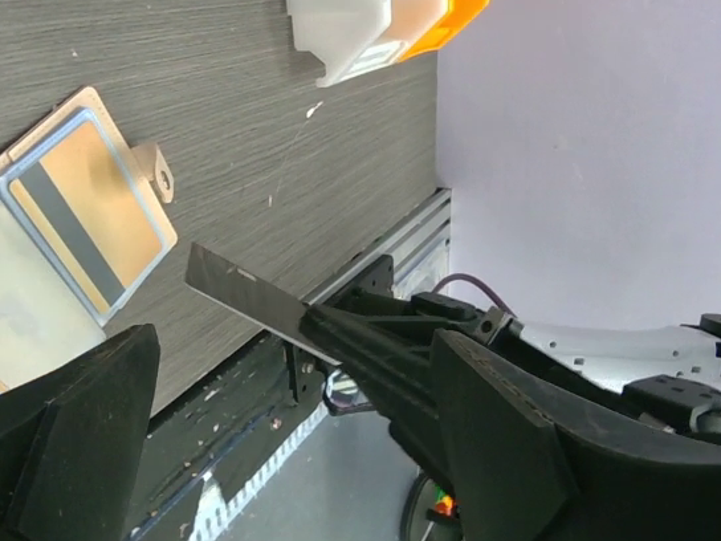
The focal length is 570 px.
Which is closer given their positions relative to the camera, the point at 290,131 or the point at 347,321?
the point at 347,321

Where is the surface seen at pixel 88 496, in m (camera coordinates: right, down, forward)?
(-0.048, 0.040, 0.096)

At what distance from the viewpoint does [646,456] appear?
0.066 m

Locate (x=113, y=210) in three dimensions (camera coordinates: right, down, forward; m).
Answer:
(-0.128, -0.031, 0.283)

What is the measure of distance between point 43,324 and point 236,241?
0.158 m

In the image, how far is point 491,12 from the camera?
26.66 inches

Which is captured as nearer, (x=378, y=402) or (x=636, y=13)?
(x=378, y=402)

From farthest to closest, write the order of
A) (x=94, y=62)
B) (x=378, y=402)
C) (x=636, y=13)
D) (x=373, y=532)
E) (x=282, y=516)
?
(x=373, y=532), (x=636, y=13), (x=282, y=516), (x=94, y=62), (x=378, y=402)

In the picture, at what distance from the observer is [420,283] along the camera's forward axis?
73.4 cm

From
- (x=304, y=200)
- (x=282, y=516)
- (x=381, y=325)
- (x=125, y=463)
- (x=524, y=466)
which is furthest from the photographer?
(x=282, y=516)

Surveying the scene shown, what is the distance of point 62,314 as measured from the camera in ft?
0.866

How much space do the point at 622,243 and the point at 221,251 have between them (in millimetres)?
530

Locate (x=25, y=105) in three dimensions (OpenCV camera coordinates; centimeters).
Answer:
(-14.9, -7.4, 23.9)

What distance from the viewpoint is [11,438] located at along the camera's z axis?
0.071 metres

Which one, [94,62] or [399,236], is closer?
[94,62]

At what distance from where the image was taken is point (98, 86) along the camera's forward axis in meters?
0.273

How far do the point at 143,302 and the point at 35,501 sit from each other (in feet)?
0.854

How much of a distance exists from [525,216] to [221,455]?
511 millimetres

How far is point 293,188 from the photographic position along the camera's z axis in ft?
1.466

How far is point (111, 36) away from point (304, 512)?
1.507 ft

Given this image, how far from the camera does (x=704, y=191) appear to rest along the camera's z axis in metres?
0.660

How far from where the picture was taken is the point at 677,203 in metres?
0.676

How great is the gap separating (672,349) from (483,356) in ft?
1.419
